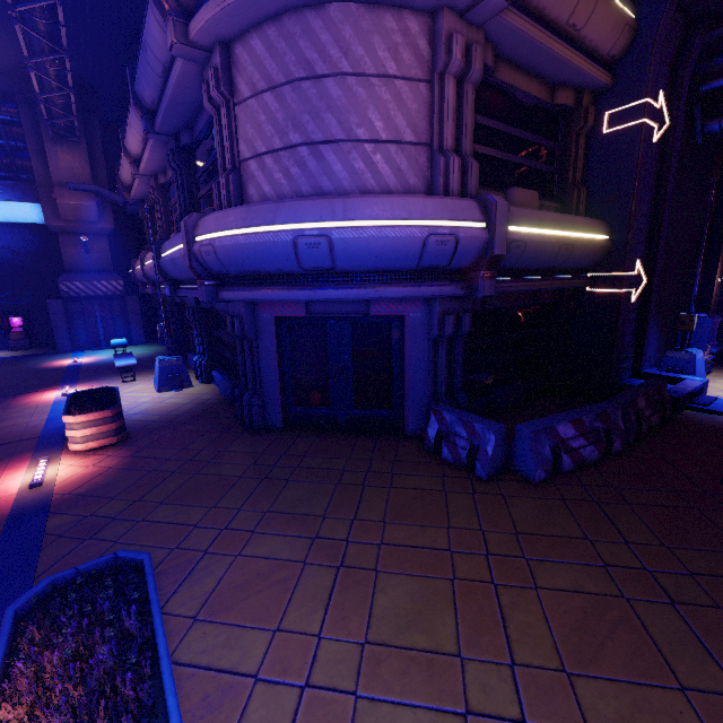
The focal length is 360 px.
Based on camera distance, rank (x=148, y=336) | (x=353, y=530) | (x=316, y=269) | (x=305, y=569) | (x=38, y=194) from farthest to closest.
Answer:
1. (x=148, y=336)
2. (x=38, y=194)
3. (x=316, y=269)
4. (x=353, y=530)
5. (x=305, y=569)

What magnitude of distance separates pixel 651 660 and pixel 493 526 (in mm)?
1951

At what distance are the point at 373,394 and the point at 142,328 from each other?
60.6 ft

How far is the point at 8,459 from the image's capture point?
734 centimetres

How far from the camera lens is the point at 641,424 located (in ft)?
24.4

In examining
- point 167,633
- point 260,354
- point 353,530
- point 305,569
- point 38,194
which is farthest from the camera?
point 38,194

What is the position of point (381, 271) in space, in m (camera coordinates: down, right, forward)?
(-1.55, 0.34, 6.24)

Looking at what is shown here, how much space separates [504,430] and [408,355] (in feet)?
7.81

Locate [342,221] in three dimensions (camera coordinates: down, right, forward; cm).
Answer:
(-221, -29, 571)

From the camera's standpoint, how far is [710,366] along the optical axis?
465 inches

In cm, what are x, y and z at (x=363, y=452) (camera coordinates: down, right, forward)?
(181, 3, 720)

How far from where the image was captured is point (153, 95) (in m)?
9.56

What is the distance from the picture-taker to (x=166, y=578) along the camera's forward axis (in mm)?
4238

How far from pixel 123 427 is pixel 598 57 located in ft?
44.5

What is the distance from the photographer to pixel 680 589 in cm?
391

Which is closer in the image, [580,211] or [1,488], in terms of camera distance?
[1,488]

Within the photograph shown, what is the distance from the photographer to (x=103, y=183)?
62.8 feet

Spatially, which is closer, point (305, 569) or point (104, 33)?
point (305, 569)

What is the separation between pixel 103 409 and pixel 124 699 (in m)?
6.95

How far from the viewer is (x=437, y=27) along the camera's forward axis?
239 inches

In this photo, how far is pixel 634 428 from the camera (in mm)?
7164

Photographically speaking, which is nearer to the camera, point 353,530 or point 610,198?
point 353,530

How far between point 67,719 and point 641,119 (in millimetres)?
12829
